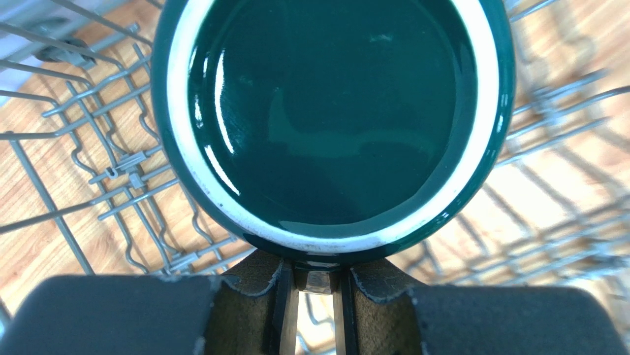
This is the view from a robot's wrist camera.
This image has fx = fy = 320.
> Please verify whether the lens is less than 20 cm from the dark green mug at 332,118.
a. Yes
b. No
a
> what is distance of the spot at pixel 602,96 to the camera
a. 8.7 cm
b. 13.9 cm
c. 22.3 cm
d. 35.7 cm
c
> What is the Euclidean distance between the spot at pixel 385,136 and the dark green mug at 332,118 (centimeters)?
1.5 cm
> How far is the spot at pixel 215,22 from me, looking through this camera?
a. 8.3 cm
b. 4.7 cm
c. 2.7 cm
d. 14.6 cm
a
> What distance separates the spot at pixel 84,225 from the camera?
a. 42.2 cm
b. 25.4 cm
b
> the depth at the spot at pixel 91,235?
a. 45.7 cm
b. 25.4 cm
b
